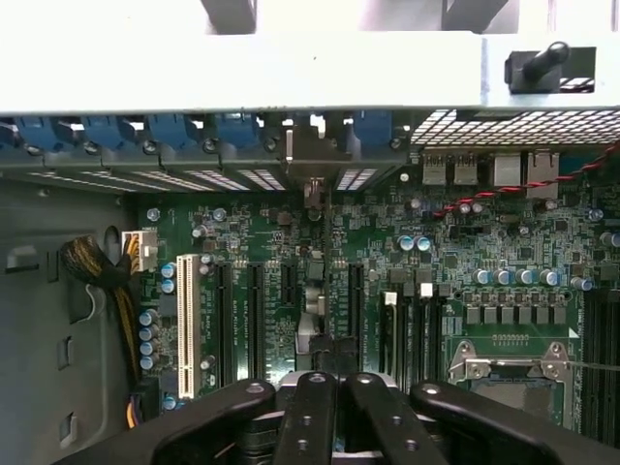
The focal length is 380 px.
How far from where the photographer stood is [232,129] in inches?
4.49

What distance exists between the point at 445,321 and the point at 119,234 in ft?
0.673

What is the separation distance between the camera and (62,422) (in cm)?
18.0

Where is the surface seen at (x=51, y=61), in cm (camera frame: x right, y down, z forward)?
(-5.8, -3.9, 8.5)

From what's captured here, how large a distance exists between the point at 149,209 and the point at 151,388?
110 mm

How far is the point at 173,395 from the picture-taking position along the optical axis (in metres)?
0.235

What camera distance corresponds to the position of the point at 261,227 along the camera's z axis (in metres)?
0.235

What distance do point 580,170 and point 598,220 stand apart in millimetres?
33

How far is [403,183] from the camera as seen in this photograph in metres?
0.231

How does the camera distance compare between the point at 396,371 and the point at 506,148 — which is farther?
the point at 396,371

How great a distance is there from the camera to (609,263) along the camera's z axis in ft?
0.751

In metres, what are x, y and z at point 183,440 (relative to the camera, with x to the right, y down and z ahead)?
(-0.028, 0.045, 0.083)

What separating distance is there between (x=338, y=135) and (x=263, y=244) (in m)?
0.123

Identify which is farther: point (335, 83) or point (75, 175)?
point (75, 175)

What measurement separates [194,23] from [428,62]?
0.221 metres

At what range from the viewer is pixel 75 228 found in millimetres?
188

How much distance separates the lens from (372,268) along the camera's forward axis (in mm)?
233

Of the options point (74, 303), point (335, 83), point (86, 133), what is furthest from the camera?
point (74, 303)

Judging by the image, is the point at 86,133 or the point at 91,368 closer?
the point at 86,133

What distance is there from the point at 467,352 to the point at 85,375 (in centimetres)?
21.7

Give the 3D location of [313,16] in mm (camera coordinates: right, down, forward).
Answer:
(3, -143, 246)

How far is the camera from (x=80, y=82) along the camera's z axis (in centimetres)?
8.5

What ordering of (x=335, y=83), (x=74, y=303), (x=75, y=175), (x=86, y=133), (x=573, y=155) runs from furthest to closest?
(x=573, y=155)
(x=74, y=303)
(x=75, y=175)
(x=86, y=133)
(x=335, y=83)
